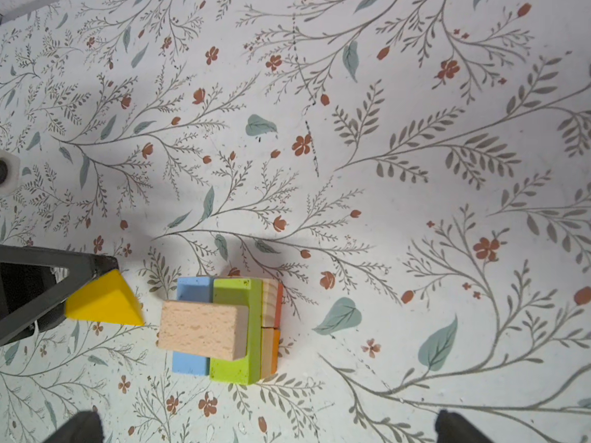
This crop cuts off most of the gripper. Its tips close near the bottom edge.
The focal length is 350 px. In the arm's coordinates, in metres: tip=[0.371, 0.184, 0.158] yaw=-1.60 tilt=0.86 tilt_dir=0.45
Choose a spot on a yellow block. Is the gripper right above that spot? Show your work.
Yellow block: at (105, 302)
Going straight down, the gripper lands at: (376, 380)
Gap right in the picture ≈ -0.182 m
Gap up in the picture ≈ 0.049 m
Picture right, in the arm's axes = (cos(yaw), sin(yaw)) = (cos(-1.60), sin(-1.60)) = (-0.029, -1.000)
Picture up, in the arm's axes = (-sin(yaw), cos(yaw)) = (1.000, -0.029)
Move = gap right * picture right + gap up * picture up = -0.182 * (-0.029, -1.000) + 0.049 * (1.000, -0.029) = (0.054, 0.181) m
Goal = tip + move = (0.371, 0.184) + (0.054, 0.181) = (0.425, 0.365) m
Length of the move = sqrt(0.054^2 + 0.181^2) = 0.189 m
Lined up (within 0.02 m)? 0.189 >= 0.02, so no
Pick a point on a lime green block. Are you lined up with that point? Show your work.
Lime green block: at (240, 291)
Going straight down, the gripper lands at: (376, 380)
Gap right in the picture ≈ -0.070 m
Gap up in the picture ≈ 0.051 m
Picture right, in the arm's axes = (cos(yaw), sin(yaw)) = (cos(-1.60), sin(-1.60)) = (-0.029, -1.000)
Picture up, in the arm's axes = (-sin(yaw), cos(yaw)) = (1.000, -0.029)
Move = gap right * picture right + gap up * picture up = -0.070 * (-0.029, -1.000) + 0.051 * (1.000, -0.029) = (0.053, 0.069) m
Goal = tip + move = (0.371, 0.184) + (0.053, 0.069) = (0.424, 0.253) m
Length of the move = sqrt(0.053^2 + 0.069^2) = 0.087 m
Lined up (within 0.02 m)? 0.087 >= 0.02, so no
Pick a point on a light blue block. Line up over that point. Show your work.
Light blue block: at (192, 287)
Going straight down, the gripper lands at: (376, 380)
Gap right in the picture ≈ -0.110 m
Gap up in the picture ≈ 0.056 m
Picture right, in the arm's axes = (cos(yaw), sin(yaw)) = (cos(-1.60), sin(-1.60)) = (-0.029, -1.000)
Picture up, in the arm's axes = (-sin(yaw), cos(yaw)) = (1.000, -0.029)
Move = gap right * picture right + gap up * picture up = -0.110 * (-0.029, -1.000) + 0.056 * (1.000, -0.029) = (0.059, 0.108) m
Goal = tip + move = (0.371, 0.184) + (0.059, 0.108) = (0.430, 0.292) m
Length of the move = sqrt(0.059^2 + 0.108^2) = 0.123 m
Lined up to begin with (within 0.02 m)? 0.123 >= 0.02, so no
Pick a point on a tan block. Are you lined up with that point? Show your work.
Tan block: at (206, 330)
Going straight down, the gripper lands at: (376, 380)
Gap right in the picture ≈ -0.086 m
Gap up in the picture ≈ 0.029 m
Picture right, in the arm's axes = (cos(yaw), sin(yaw)) = (cos(-1.60), sin(-1.60)) = (-0.029, -1.000)
Picture up, in the arm's axes = (-sin(yaw), cos(yaw)) = (1.000, -0.029)
Move = gap right * picture right + gap up * picture up = -0.086 * (-0.029, -1.000) + 0.029 * (1.000, -0.029) = (0.031, 0.085) m
Goal = tip + move = (0.371, 0.184) + (0.031, 0.085) = (0.402, 0.269) m
Length of the move = sqrt(0.031^2 + 0.085^2) = 0.090 m
Lined up (within 0.02 m)? 0.090 >= 0.02, so no
